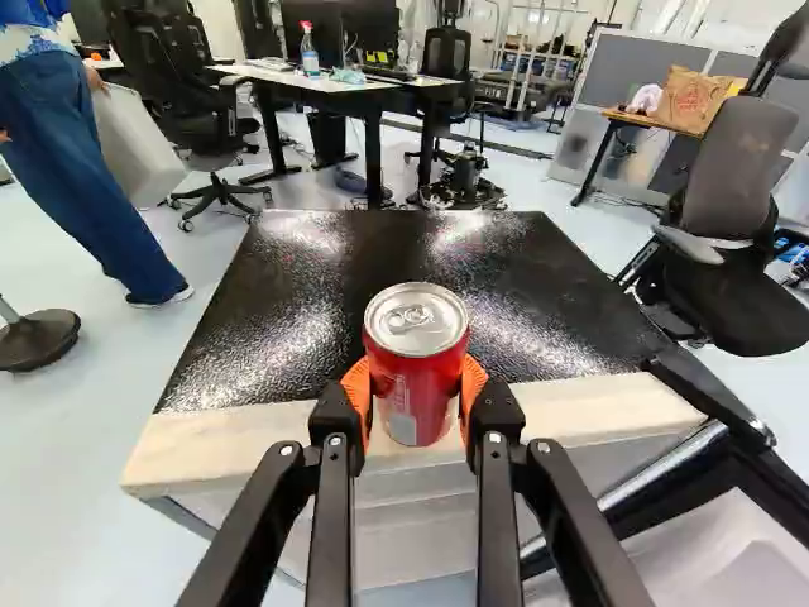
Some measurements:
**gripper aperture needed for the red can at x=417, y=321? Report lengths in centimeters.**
4.9

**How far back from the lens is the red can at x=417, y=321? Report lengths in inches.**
6.1

